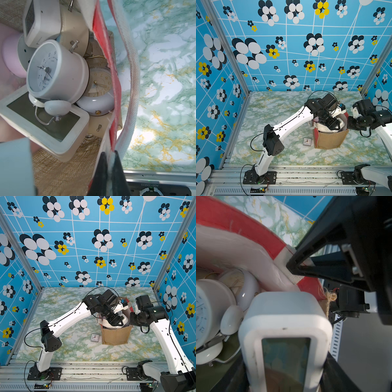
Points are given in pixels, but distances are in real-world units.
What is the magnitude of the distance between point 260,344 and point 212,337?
104 millimetres

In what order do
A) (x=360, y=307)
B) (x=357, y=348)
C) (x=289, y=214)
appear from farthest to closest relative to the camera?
(x=357, y=348) > (x=289, y=214) > (x=360, y=307)

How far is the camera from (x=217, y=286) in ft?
0.47

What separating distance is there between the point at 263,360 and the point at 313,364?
33 mm

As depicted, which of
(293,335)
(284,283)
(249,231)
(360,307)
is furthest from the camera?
(360,307)

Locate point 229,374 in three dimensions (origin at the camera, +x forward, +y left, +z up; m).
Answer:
(0.061, 0.037, -0.043)

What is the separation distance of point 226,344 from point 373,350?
1.924ft

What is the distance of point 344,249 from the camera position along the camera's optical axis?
2.98 inches

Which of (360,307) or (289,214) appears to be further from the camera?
(289,214)

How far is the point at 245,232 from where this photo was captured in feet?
0.38

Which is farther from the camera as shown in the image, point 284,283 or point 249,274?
point 249,274

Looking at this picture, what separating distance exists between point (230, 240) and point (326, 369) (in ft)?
0.50

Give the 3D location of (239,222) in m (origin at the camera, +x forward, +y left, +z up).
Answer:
(0.106, 0.057, 0.070)

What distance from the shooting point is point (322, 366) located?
8.0cm

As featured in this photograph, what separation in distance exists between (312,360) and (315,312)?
0.03m

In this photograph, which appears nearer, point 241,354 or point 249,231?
point 241,354

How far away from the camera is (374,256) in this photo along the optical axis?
71mm

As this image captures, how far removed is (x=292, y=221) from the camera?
0.42 m

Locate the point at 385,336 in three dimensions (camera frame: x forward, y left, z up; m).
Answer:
(0.569, -0.419, -0.185)

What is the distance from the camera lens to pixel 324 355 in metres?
0.07

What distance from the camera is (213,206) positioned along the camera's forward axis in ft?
0.30

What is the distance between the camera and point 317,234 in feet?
0.26

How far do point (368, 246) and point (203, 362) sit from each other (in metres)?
0.18
